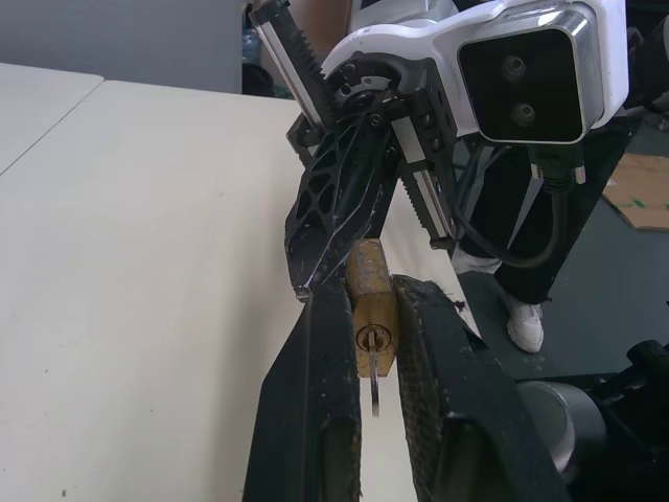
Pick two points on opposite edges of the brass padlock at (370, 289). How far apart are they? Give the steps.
Actual span ~ 3.4 cm
Edge pixels: (364, 240), (382, 377)
Span in the image = sqrt((382 - 364)**2 + (377 - 240)**2) = 138 px
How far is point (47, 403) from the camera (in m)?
0.205
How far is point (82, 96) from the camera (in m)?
0.463
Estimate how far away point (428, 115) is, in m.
0.141
